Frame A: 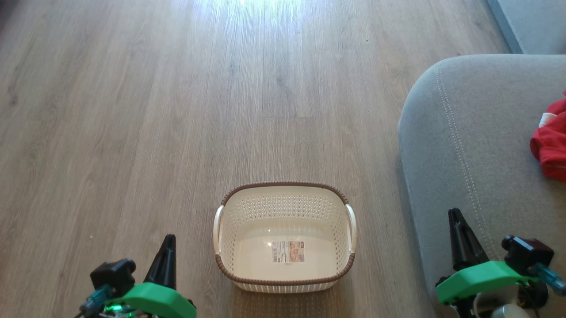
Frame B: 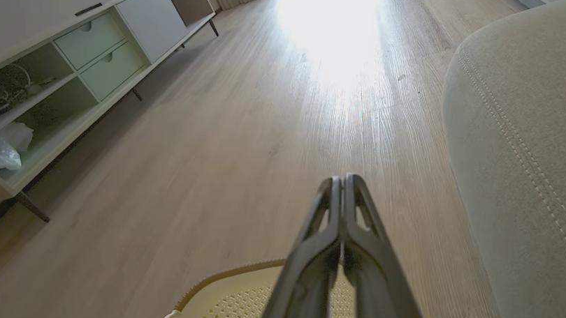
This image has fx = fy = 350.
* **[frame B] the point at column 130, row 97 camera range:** 7.0 feet
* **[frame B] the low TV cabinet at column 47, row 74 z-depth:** 4.7 feet
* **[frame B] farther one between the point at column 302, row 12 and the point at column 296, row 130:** The point at column 302, row 12
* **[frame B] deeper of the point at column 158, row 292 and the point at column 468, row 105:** The point at column 158, row 292
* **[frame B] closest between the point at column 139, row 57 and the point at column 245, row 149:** The point at column 245, row 149
